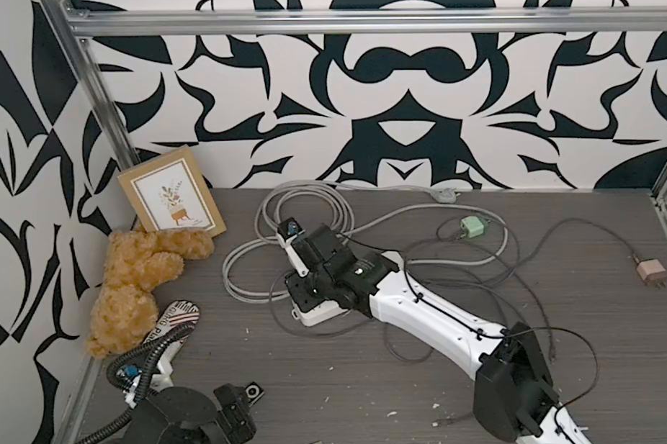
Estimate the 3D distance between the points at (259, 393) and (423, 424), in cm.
28.0
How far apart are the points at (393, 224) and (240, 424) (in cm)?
65.1
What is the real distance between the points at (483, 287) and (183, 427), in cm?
66.5
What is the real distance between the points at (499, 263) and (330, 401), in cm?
43.7
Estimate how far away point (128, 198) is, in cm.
102.4
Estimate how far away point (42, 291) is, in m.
0.91
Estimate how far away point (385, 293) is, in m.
0.71
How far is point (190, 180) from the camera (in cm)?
107.5
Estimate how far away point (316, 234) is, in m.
0.77
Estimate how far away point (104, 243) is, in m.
1.02
